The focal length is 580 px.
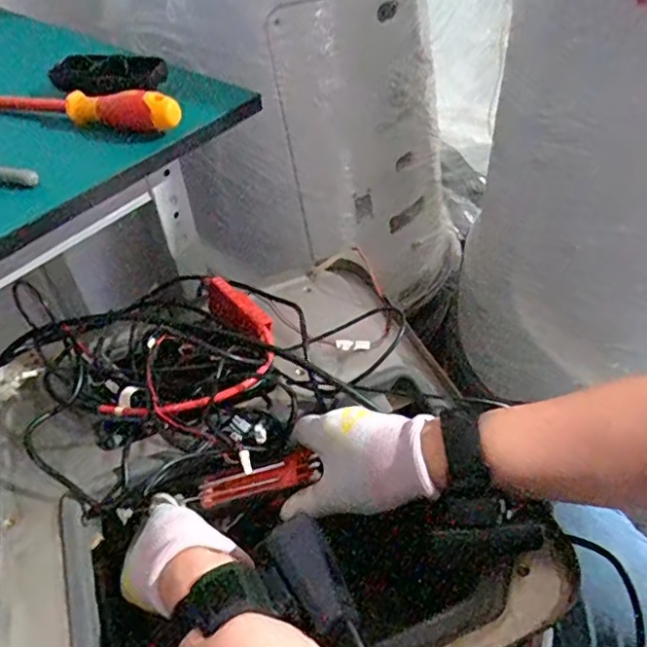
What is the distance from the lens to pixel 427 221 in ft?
3.486

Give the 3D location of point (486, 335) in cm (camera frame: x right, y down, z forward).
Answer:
(25.3, 1.8, 89.1)

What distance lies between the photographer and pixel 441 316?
113.6 cm

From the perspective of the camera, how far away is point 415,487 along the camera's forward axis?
1.206ft

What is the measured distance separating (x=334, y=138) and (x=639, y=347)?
0.504m

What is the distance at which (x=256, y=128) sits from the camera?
826 millimetres

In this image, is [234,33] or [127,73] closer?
[127,73]

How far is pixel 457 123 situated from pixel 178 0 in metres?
0.763

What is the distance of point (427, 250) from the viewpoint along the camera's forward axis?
1080 mm

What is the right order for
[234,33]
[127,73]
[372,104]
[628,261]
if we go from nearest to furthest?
[127,73]
[628,261]
[234,33]
[372,104]

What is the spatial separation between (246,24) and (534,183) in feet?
1.361

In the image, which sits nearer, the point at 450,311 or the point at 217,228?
the point at 217,228

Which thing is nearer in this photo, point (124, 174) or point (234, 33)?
point (124, 174)

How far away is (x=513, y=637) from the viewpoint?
1.160 feet

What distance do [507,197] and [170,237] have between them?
0.416m

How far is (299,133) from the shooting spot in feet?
2.746

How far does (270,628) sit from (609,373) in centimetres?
60.7

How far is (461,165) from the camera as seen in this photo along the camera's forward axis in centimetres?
137.5

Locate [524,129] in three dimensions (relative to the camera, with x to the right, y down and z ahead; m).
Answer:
(0.221, -0.213, 0.631)

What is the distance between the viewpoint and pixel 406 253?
1038 mm

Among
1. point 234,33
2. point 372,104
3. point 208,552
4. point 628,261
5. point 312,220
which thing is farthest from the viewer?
point 312,220

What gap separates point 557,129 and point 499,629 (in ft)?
1.566

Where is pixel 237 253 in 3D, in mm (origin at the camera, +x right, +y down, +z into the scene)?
(-141, -116, 955)
